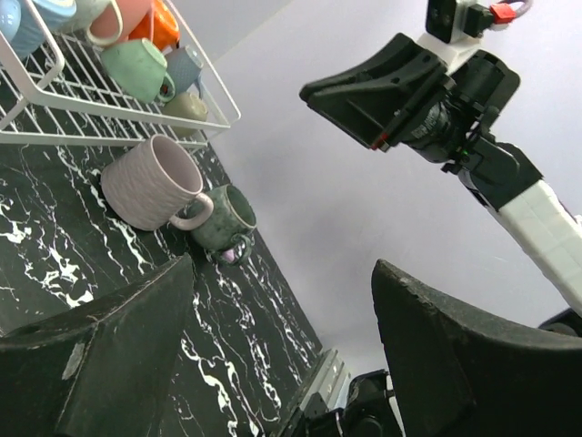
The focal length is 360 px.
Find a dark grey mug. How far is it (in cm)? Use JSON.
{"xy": [231, 223], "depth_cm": 51.8}
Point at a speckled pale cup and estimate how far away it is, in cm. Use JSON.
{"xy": [156, 177], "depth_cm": 41.1}
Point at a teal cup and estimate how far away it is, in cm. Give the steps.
Position in the image: (134, 63)
Edge pixels: (115, 81), (166, 64)
Apparent size = sqrt((166 - 115)**2 + (81 - 64)**2) = 54 px
True size ~ 7.8 cm
Distance from the camera = focal length * true size / apparent size = 360 * 7.8 / 54 = 52.0 cm
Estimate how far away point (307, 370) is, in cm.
64.9
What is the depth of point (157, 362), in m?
0.11
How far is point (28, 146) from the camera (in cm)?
37.2
